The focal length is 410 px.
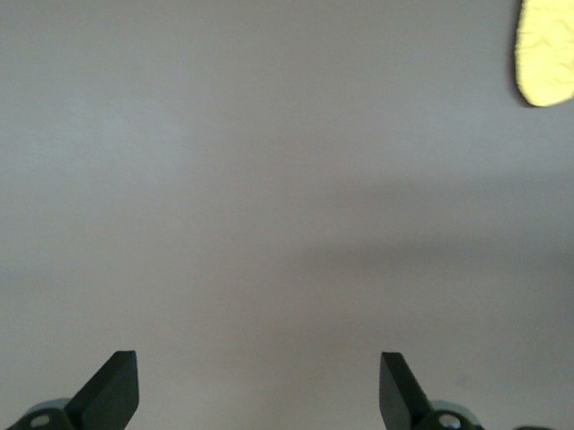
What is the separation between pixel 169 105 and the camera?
0.549 metres

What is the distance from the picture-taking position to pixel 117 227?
1.848ft

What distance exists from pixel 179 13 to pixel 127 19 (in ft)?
0.221

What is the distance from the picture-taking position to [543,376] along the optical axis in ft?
2.128

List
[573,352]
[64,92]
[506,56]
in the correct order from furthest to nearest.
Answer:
1. [573,352]
2. [506,56]
3. [64,92]

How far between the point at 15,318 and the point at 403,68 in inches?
25.23

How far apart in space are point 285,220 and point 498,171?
0.318 metres

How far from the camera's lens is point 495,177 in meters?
0.600

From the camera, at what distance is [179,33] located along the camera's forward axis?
21.19 inches

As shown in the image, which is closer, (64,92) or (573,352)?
(64,92)

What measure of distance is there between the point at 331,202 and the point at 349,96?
0.486 feet

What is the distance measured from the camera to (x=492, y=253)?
615 mm

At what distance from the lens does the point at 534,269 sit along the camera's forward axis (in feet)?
2.047

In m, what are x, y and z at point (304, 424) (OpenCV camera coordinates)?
(0.026, 0.321, 0.625)

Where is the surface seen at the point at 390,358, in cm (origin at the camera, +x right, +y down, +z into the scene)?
(3.6, 5.1, 14.5)

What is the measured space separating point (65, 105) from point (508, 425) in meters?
0.815

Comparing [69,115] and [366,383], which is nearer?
[69,115]

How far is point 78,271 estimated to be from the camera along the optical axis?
1.858ft

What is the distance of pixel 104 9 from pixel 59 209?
26.8cm

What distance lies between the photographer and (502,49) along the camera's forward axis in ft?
1.893

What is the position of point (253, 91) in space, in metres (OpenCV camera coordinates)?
(-0.044, -0.166, 0.555)

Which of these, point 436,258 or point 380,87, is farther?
point 436,258

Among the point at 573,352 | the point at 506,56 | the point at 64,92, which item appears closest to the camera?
the point at 64,92
